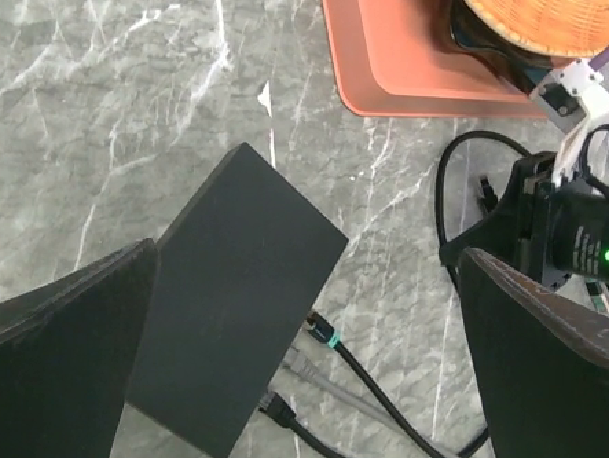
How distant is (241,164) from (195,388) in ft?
0.43

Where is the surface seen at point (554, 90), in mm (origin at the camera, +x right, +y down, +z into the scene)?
(163, -90, 336)

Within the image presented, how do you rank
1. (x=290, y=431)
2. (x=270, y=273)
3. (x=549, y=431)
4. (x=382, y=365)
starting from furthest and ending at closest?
(x=382, y=365) > (x=290, y=431) > (x=270, y=273) > (x=549, y=431)

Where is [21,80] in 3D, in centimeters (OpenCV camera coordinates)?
(-15.5, -8.2, 29.4)

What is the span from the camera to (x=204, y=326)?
306mm

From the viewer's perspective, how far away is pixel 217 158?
353mm

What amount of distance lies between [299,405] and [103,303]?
0.26 meters

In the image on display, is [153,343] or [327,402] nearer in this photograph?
[153,343]

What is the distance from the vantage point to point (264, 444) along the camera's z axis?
34.3cm

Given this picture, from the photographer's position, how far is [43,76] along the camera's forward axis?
30.1 centimetres

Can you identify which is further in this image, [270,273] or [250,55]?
[250,55]

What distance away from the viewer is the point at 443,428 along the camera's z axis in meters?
0.43

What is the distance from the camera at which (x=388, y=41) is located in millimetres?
434

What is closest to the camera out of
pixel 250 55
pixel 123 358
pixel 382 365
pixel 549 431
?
pixel 549 431

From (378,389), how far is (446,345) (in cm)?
8.5

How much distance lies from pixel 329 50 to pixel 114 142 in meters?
0.19

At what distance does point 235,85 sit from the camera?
1.210 ft

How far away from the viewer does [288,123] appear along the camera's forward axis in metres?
0.39

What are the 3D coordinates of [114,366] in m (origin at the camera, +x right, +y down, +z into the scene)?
(-0.043, 0.031, 0.127)

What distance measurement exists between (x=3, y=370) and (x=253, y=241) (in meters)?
0.25

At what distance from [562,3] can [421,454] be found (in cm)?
42.3

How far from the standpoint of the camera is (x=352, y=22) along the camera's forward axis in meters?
0.40

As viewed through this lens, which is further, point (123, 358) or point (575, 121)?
point (575, 121)
